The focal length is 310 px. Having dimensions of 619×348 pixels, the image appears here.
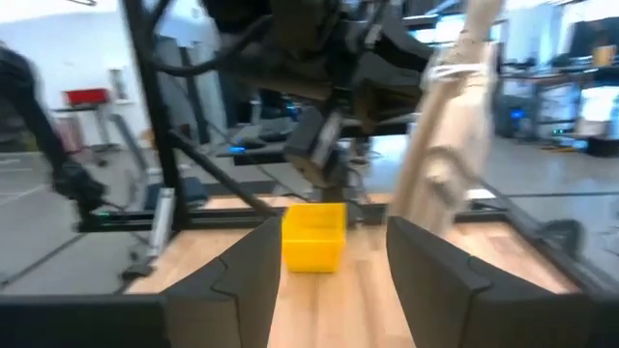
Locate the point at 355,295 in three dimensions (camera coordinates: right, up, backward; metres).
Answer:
(0.076, -0.186, -0.490)

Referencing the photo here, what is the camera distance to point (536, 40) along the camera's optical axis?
4.177m

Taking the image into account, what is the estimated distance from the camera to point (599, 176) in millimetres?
3001

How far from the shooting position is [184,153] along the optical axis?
687mm

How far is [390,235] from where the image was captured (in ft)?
0.336

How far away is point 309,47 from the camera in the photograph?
0.716 ft

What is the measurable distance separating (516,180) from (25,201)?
5.361 metres

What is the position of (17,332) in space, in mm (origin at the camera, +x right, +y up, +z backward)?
(-33, -18, -35)

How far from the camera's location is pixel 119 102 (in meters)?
5.051

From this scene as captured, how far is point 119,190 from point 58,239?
0.943 m

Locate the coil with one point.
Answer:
(447, 126)

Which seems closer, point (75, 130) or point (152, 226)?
point (152, 226)

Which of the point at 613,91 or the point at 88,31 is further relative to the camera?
the point at 88,31

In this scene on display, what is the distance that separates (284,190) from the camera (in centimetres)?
92.9

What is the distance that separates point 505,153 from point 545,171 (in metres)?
0.734

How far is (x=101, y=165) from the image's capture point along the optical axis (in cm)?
461.1

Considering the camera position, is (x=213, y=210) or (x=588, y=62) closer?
(x=213, y=210)

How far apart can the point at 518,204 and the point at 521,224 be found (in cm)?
241.9
